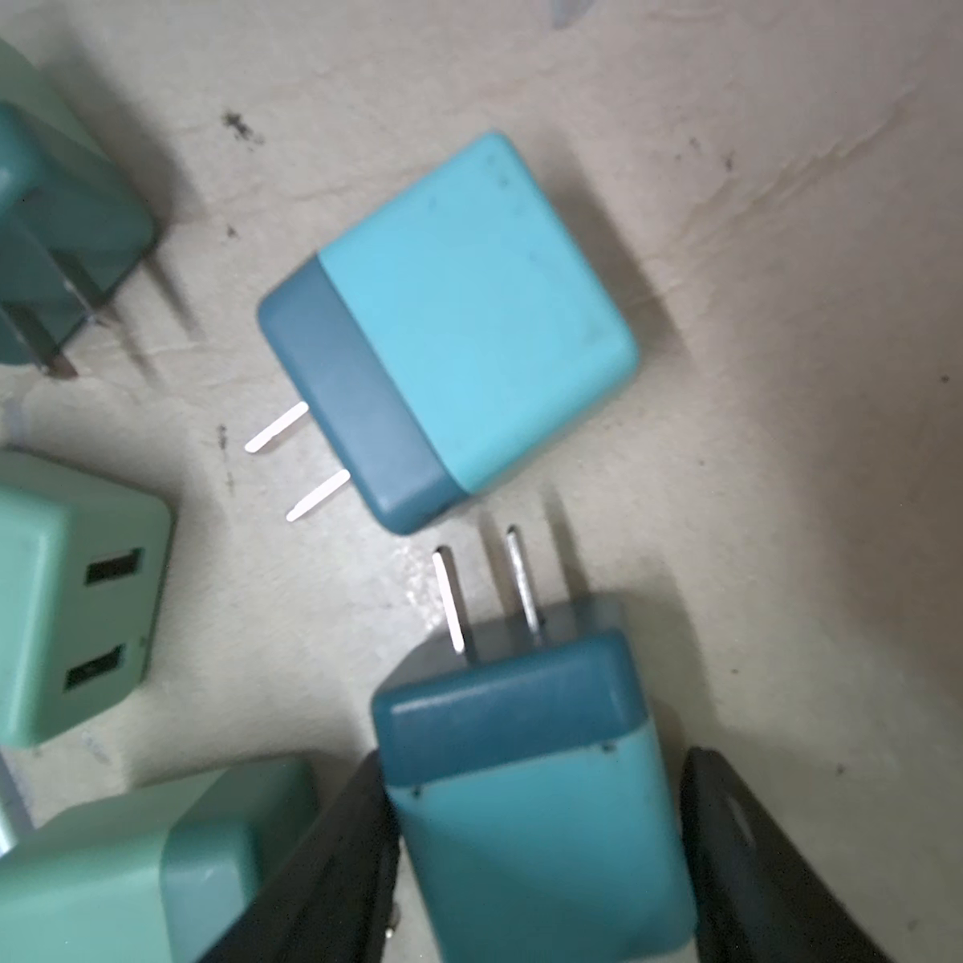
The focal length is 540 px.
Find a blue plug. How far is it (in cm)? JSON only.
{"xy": [448, 332], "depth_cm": 7.7}
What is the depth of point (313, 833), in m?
0.074
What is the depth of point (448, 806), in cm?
7.8
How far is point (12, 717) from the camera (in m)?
0.088
